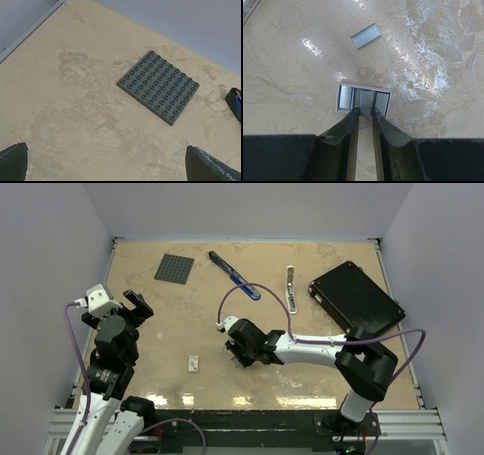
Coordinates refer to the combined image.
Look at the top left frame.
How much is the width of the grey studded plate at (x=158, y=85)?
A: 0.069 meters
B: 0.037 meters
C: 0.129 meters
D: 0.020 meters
C
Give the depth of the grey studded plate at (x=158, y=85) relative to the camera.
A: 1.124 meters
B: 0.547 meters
B
